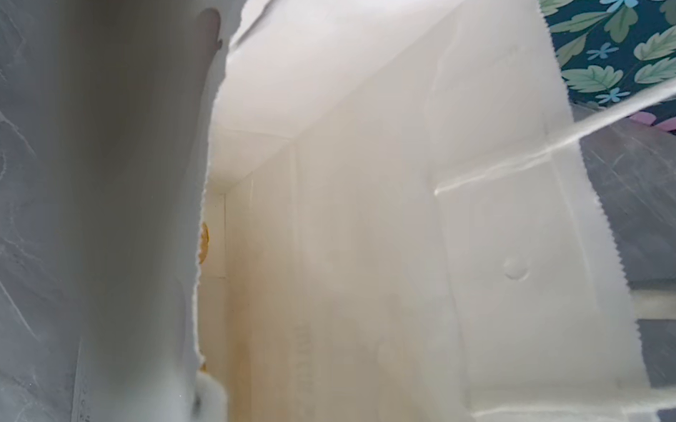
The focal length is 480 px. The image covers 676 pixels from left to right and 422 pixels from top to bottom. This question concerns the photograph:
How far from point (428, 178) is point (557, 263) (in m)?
0.050

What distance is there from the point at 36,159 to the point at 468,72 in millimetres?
301

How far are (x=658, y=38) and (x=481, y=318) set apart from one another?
59.9 cm

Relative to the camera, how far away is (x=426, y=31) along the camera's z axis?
0.205 m

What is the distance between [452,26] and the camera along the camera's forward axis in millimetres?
199

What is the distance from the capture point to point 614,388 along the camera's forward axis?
0.157 metres

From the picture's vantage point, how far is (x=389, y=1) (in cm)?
18.7

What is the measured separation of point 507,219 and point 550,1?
484 mm

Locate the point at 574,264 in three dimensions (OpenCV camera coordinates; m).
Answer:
(0.064, 0.013, 0.169)

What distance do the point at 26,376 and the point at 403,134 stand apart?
27.4cm

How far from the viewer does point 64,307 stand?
30.9cm

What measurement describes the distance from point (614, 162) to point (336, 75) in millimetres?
590

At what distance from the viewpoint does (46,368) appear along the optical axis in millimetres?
293

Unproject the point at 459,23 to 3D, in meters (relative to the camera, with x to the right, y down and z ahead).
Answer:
(0.043, -0.067, 0.197)

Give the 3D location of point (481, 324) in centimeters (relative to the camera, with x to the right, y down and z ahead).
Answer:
(4.3, 3.4, 18.2)

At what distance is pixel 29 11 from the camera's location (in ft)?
1.133

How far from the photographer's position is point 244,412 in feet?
0.930

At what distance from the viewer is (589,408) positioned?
159mm
